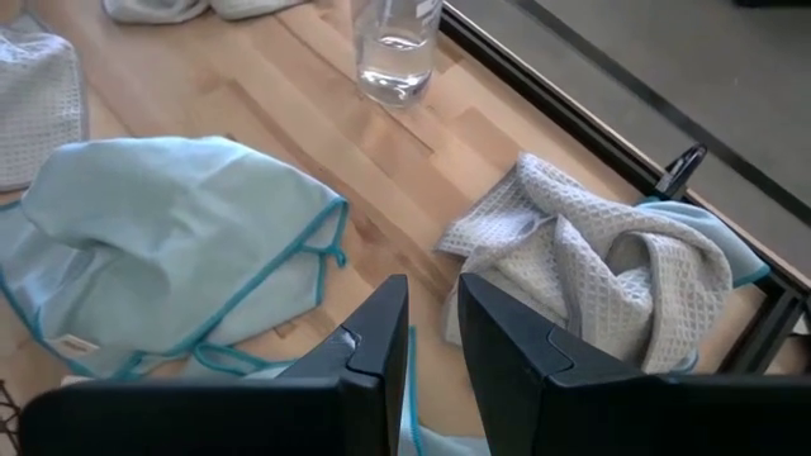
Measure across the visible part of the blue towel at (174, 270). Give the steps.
Physical span ≈ 18.2 cm
Edge pixels: (174, 137), (174, 359)
Span in pixels = 359 − 137 = 222 px
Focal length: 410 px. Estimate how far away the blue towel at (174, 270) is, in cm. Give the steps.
Distance from the camera = focal length × physical span ÷ span in pixels = 410 × 18.2 ÷ 222 = 33.6 cm
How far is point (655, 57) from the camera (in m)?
1.67
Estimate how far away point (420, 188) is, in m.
0.42
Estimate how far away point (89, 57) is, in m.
0.46
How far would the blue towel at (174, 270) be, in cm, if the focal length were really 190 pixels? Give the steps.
Distance from the camera = focal length × physical span ÷ span in pixels = 190 × 18.2 ÷ 222 = 15.6 cm
